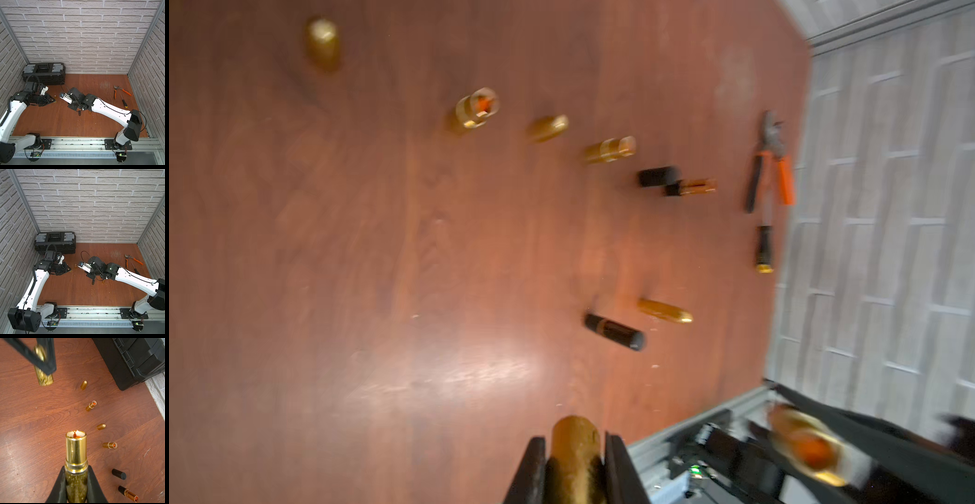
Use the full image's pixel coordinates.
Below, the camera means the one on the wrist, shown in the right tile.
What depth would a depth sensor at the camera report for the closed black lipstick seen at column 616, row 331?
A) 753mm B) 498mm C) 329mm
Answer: C) 329mm
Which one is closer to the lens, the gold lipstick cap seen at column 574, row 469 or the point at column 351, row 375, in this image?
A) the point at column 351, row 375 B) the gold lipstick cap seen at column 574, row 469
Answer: B) the gold lipstick cap seen at column 574, row 469
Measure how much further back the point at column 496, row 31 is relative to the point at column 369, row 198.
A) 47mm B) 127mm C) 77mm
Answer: A) 47mm
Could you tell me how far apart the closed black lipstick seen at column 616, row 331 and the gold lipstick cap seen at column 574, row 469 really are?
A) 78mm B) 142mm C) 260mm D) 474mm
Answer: C) 260mm
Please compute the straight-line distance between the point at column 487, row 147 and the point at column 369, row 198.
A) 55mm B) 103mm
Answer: B) 103mm
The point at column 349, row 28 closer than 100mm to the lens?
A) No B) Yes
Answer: A) No
